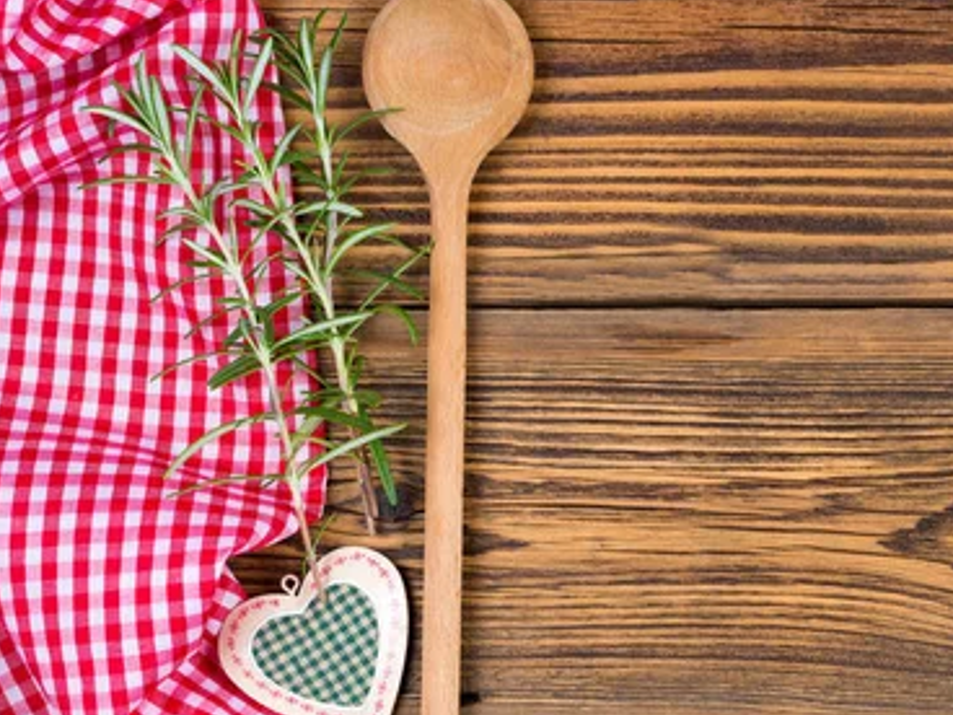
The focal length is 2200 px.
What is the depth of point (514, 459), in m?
0.752
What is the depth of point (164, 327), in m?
0.743
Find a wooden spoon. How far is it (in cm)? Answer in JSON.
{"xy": [449, 136], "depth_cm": 73.7}
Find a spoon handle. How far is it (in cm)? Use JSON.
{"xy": [444, 529], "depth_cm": 73.3}
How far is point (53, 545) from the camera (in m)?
0.720
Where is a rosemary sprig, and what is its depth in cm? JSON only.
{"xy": [275, 255], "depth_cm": 72.1}
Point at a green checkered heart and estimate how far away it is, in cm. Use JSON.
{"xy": [325, 648], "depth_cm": 74.2}
